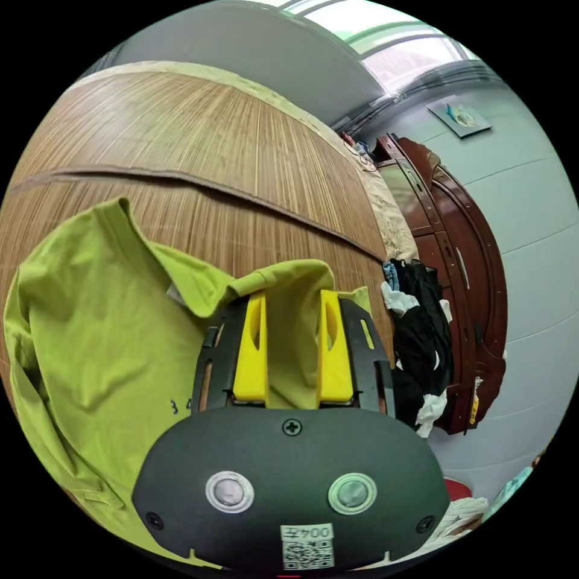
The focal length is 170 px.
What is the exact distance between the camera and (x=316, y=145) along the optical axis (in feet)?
1.816

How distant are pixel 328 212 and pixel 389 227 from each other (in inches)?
23.56

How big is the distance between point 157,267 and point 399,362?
69.8 cm

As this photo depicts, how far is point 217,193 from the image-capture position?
242 mm

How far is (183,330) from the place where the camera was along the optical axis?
7.06 inches

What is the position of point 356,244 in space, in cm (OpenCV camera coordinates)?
(19.7, -15.2, 48.3)

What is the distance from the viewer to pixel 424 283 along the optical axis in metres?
0.638

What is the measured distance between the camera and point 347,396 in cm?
6.0

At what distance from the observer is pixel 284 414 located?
0.050m

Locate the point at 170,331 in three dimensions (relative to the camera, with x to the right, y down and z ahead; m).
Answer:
(-0.146, 0.044, 0.172)

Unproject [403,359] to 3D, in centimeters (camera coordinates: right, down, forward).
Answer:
(39.1, 22.7, 49.2)

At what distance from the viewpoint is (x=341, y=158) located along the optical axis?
69.5 centimetres

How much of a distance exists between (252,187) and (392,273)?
22.19 inches

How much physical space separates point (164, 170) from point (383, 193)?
116.4 cm

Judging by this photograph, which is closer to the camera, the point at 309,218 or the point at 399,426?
the point at 399,426

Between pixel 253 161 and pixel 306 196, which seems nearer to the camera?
pixel 253 161

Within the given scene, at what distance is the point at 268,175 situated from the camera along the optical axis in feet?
1.056

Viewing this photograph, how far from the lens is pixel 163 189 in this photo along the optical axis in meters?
0.184

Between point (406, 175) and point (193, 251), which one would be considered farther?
point (406, 175)

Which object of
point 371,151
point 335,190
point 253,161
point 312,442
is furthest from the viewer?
point 371,151

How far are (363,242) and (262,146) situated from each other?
42.8 centimetres

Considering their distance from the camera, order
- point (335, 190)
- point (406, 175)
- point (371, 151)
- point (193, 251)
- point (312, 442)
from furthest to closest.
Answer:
point (371, 151)
point (406, 175)
point (335, 190)
point (193, 251)
point (312, 442)

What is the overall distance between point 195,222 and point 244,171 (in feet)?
0.536
